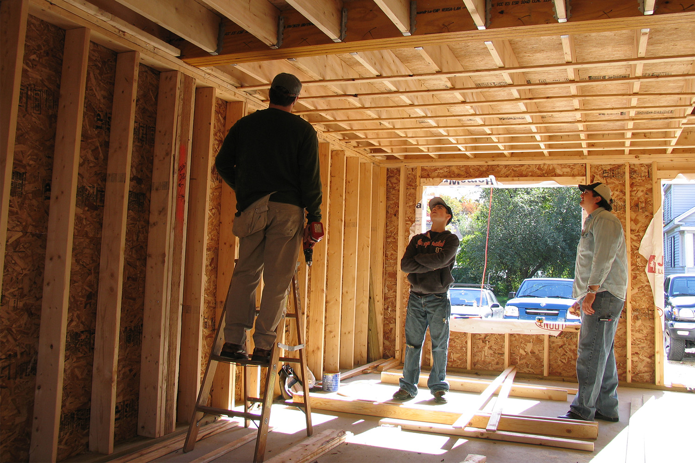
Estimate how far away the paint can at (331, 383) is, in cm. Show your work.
Edge pixels: (331, 371), (331, 392)
Physical size: about 21.5 cm
Apparent size = 392 - 371 = 21 px
Focal length: about 490 px
Distance = focal length * physical size / apparent size = 490 * 21.5 / 21 = 501.7 cm
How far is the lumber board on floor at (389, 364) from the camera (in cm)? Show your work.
Edge pixels: (376, 369), (399, 360)
Physical size: about 33.3 cm
Apparent size = sqrt((399 - 376)^2 + (369 - 360)^2) = 25 px
Distance = focal length * physical size / apparent size = 490 * 33.3 / 25 = 652.7 cm
